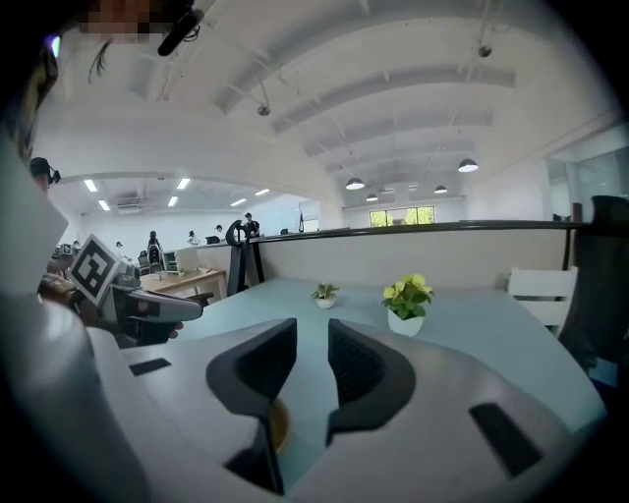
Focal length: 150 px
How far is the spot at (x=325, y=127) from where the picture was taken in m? 3.00 metres
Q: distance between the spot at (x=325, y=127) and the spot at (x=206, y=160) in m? 2.75 metres
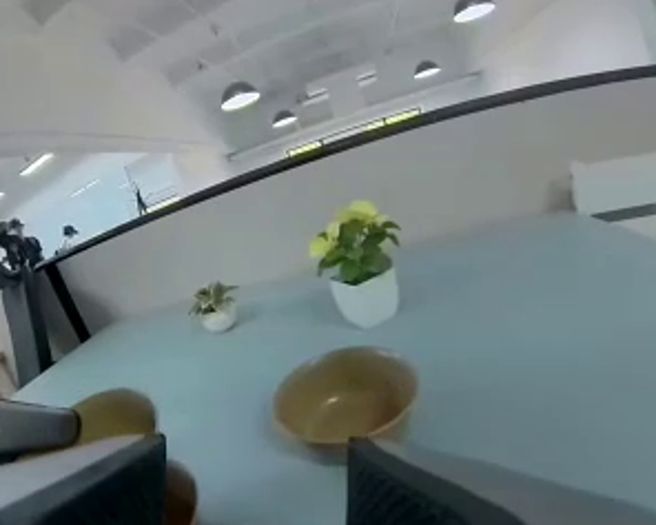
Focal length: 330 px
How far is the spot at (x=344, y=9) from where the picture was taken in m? 4.05 metres
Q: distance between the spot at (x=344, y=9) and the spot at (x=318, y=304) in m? 4.99 metres
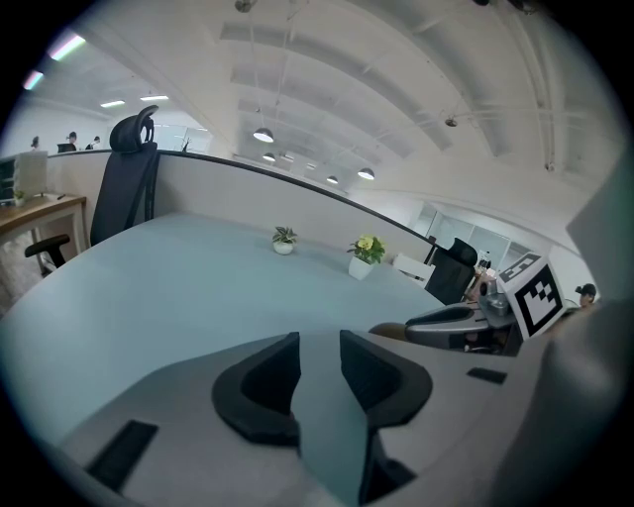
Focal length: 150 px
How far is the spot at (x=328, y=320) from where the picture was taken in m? 0.26 metres
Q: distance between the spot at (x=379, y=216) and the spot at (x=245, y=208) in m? 0.69 metres
